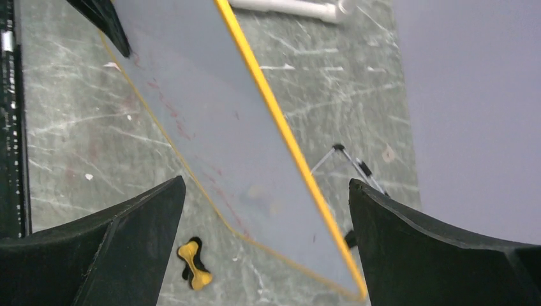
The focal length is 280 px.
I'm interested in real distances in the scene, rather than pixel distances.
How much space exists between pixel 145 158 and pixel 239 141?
0.26 meters

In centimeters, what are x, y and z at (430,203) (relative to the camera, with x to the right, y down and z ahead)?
(33.9, 11.3, 60.2)

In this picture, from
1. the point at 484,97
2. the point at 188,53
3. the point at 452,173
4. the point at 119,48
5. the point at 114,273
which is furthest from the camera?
the point at 452,173

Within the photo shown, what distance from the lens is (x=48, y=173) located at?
0.40m

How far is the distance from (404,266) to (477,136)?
0.53m

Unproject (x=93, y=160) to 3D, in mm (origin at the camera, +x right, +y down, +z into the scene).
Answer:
(-277, 13, 418)

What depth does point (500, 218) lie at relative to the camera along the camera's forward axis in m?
0.47

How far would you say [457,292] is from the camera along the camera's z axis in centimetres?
6.0

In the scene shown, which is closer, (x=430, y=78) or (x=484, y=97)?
(x=484, y=97)

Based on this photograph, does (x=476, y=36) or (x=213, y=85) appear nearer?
(x=213, y=85)

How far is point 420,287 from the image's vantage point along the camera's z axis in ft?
0.24

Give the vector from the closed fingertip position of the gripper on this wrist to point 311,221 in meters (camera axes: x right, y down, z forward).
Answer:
(0.037, 0.042, 0.092)

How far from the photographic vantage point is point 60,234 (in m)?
0.07

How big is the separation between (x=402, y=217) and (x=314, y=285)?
487mm

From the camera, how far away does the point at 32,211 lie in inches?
15.25

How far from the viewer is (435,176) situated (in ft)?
1.91

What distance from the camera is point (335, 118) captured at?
56.5cm

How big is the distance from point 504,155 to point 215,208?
488 mm

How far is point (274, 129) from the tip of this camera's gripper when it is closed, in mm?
60

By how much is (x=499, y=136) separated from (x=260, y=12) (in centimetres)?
48.0

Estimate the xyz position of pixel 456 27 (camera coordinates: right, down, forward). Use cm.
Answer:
(34.1, -23.5, 51.7)

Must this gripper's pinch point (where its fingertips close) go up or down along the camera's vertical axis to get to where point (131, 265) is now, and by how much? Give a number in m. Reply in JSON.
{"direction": "down", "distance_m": 0.021}

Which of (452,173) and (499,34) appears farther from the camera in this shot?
(452,173)

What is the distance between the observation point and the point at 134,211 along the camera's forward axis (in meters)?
0.10

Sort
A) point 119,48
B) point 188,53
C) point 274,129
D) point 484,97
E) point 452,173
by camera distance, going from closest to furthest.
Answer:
point 274,129 → point 188,53 → point 119,48 → point 484,97 → point 452,173

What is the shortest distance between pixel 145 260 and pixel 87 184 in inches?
15.17

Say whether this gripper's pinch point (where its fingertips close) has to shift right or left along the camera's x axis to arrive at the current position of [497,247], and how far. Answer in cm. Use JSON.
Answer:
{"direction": "right", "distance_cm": 5.2}
